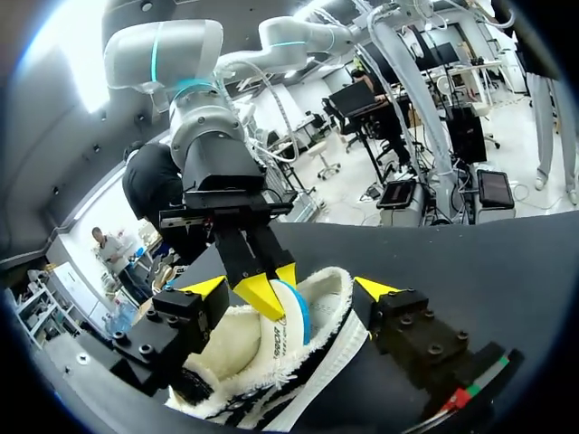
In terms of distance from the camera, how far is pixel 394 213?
87.4cm

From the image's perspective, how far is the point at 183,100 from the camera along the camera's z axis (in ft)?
0.628

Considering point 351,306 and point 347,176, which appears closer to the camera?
point 351,306

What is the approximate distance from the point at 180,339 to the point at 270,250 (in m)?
0.108

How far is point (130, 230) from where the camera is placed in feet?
10.036

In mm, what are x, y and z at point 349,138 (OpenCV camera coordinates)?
(1212, -1536, 3642)

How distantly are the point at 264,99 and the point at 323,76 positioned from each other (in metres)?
2.039

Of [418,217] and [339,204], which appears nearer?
[418,217]

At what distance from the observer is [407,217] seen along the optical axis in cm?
84.4

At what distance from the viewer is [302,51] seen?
38.5 centimetres

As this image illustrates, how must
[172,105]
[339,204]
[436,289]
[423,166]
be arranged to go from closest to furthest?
1. [436,289]
2. [172,105]
3. [423,166]
4. [339,204]

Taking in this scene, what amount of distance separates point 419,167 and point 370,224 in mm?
663

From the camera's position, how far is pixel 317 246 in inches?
11.46

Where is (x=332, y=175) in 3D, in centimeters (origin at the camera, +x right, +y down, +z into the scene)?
(60.7, -54.3, 274.4)

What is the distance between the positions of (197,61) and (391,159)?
7.704 feet

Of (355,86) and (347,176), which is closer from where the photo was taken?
(355,86)

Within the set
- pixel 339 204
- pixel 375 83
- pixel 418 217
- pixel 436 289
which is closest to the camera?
pixel 436 289

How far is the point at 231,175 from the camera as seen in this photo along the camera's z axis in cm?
15.6

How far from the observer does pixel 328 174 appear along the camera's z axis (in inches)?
112.19

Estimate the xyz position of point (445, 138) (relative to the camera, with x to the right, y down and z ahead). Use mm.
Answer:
(731, -350, 636)

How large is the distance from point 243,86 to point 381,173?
13.477ft

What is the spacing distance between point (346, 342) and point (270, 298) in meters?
0.067

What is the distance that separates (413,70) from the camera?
50.0 cm
